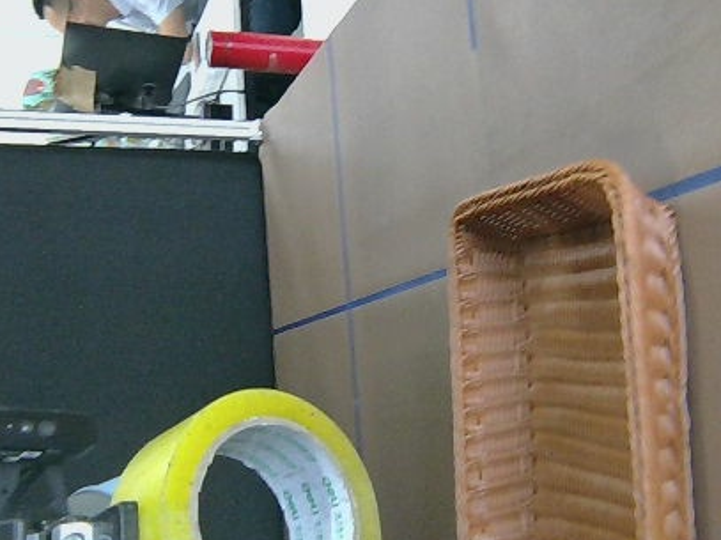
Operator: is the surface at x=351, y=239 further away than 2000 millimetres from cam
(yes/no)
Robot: No.
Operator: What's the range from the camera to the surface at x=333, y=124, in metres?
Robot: 1.198 metres or so.
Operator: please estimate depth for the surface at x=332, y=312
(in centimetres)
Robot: Around 121.2 centimetres.
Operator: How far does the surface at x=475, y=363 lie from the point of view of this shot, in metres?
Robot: 0.722 metres.
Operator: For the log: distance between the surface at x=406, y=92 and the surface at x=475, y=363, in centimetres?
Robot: I get 38.0 centimetres.
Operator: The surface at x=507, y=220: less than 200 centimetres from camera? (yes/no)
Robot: Yes.
